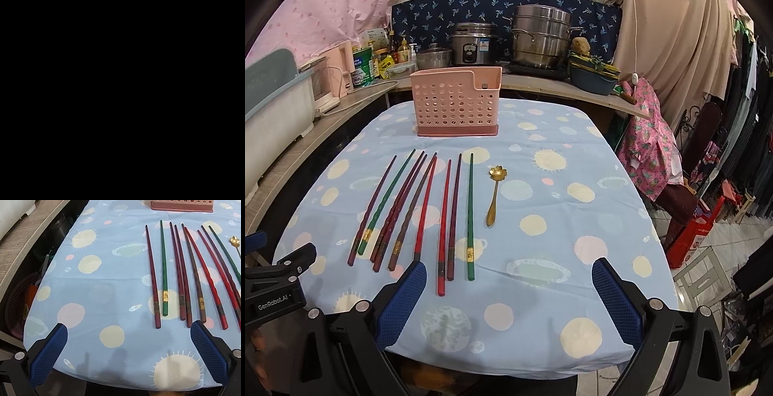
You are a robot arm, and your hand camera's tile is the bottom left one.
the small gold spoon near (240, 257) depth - 23.4 centimetres
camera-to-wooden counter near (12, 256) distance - 24.9 centimetres
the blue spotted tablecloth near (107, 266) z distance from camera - 27.5 centimetres
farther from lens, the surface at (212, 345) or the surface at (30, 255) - The surface at (30, 255)
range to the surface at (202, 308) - 20.2 centimetres
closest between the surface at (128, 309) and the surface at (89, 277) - The surface at (128, 309)
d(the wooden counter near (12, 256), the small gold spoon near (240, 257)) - 48.2 centimetres
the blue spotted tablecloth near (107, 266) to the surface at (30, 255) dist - 54.1 centimetres
